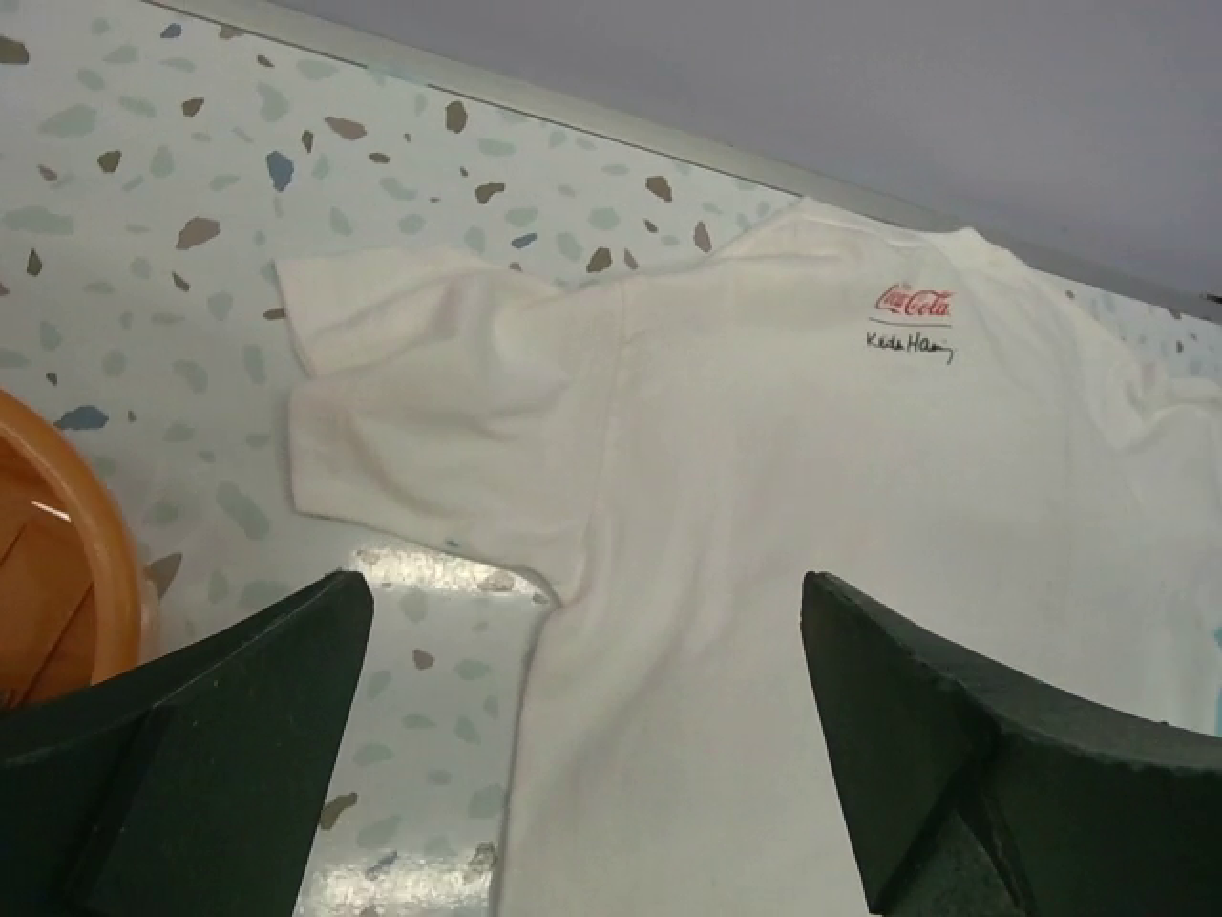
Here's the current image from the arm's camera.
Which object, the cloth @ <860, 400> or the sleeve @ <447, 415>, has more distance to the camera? That would be the cloth.
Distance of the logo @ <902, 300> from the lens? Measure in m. Somewhere near 0.524m.
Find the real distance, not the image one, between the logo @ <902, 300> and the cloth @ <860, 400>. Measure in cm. About 8.9cm apart.
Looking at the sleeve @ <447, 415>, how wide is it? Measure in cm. Around 15.9cm, I'd say.
